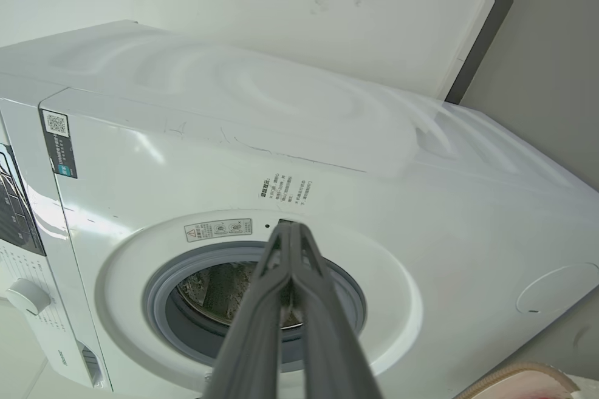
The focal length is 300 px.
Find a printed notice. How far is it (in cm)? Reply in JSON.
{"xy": [285, 189], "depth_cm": 29.8}
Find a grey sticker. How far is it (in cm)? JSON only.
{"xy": [237, 226], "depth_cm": 35.2}
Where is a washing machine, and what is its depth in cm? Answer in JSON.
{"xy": [147, 140], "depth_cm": 26.7}
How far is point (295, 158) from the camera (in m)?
0.28
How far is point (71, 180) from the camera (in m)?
0.29
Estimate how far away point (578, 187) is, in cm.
43.4
